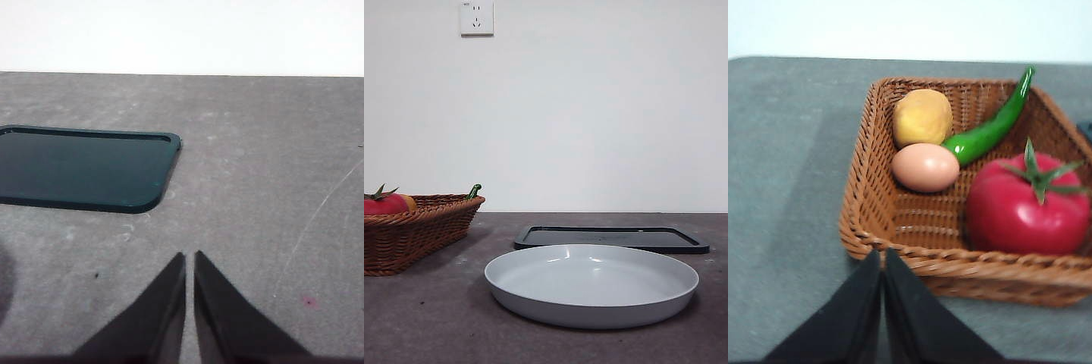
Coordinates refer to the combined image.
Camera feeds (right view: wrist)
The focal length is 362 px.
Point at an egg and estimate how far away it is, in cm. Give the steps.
Pixel: (925, 167)
Edge pixels: (891, 168), (959, 168)
Apparent span = 959 - 891 = 68 px
Real span ≈ 6.0 cm
Depth = focal length · real span / apparent span = 362 · 6.0 / 68 = 31.9 cm
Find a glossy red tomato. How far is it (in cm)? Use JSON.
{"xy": [1026, 210], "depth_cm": 22.2}
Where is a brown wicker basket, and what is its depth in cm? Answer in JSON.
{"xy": [885, 212], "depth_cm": 28.6}
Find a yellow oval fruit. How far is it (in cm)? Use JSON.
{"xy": [922, 117], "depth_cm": 34.8}
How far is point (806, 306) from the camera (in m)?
0.242
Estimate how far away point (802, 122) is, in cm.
47.0
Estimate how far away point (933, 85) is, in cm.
42.8
